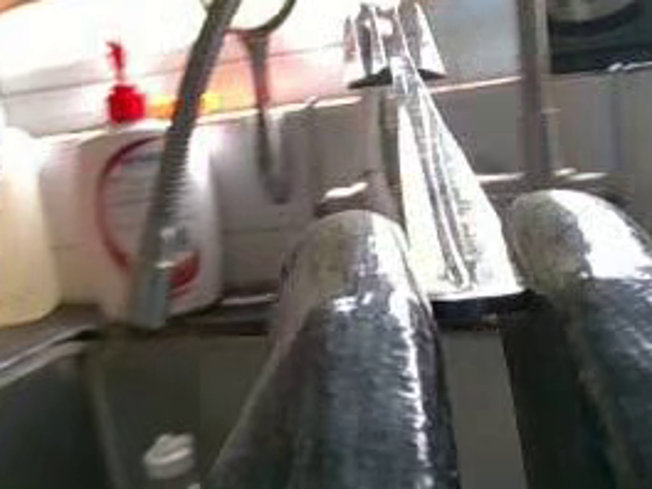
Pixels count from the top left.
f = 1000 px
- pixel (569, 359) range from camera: 7.0 centimeters
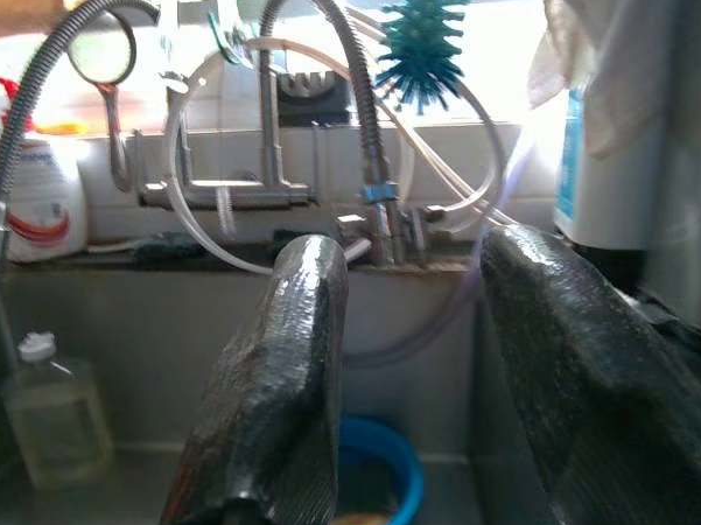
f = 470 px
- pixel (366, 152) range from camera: 29.5 centimeters
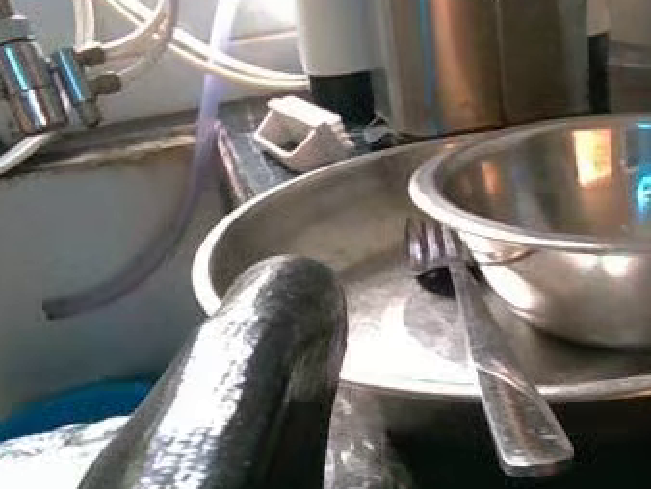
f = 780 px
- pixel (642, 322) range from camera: 18.0 centimeters
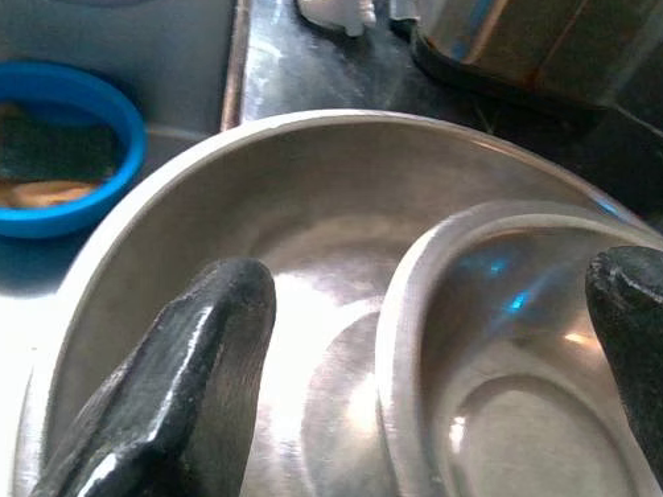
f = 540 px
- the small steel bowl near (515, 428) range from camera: 14.7 centimeters
